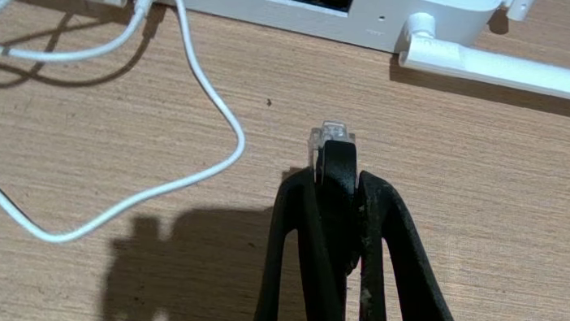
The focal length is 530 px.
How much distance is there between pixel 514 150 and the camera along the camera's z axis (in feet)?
0.777

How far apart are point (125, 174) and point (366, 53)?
0.125m

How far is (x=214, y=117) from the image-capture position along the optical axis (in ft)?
0.710

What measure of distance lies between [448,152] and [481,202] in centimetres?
2.6

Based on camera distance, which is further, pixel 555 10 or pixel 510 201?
pixel 555 10

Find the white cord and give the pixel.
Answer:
[15,213]

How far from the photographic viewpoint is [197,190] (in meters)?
0.197

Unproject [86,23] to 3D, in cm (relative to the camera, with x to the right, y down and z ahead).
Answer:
(-8.5, -5.7, 22.9)

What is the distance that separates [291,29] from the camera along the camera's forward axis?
0.247 metres

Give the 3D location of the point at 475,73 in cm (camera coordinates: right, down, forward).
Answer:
(8.0, -3.6, 22.5)

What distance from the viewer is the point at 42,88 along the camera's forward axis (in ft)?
0.681

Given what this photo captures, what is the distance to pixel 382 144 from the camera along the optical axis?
22.4cm

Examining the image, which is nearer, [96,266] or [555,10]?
[96,266]

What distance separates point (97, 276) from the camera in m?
0.175

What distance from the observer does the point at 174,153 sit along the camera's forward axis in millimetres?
204

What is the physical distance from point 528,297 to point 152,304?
0.144 metres

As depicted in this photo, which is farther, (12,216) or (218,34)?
(218,34)

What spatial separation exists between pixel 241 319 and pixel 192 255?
0.094 feet
